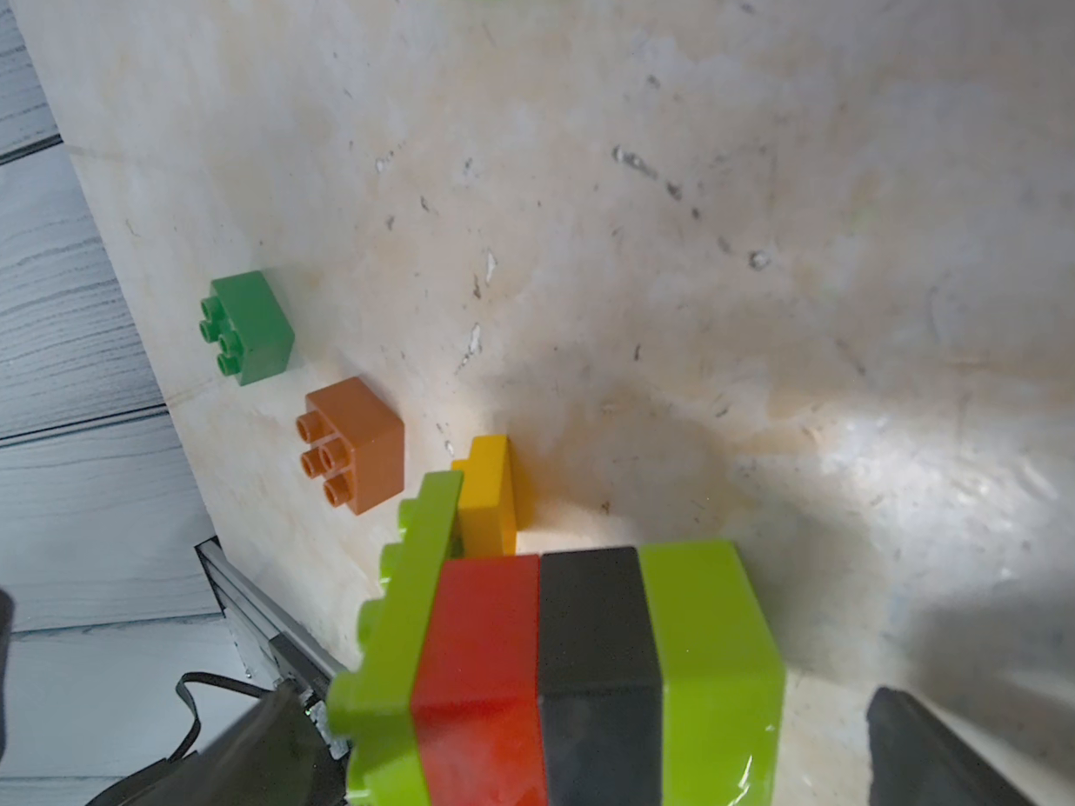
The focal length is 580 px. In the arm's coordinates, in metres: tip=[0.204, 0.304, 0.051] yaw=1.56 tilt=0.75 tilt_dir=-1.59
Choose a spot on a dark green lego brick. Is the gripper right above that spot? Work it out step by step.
Dark green lego brick: at (244, 323)
Going straight down, the gripper lands at: (593, 706)
Error right in the image ≈ -0.204 m
Error up in the image ≈ 0.001 m
Image right, in the arm's axes = (cos(yaw), sin(yaw)) = (cos(1.56), sin(1.56)) = (0.011, 1.000)
Image up, in the arm's axes = (-sin(yaw), cos(yaw)) = (-1.000, 0.011)
Move = error right × image right + error up × image up = -0.204 × (0.011, 1.000) + 0.001 × (-1.000, 0.011) = (-0.003, -0.204) m
New position = tip + move = (0.204, 0.304) + (-0.003, -0.204) = (0.201, 0.100) m
Length of the move = √((-0.003)² + (-0.204)²) = 0.204 m
Lined up (within 0.02 m)? 0.204 ≥ 0.02, so no
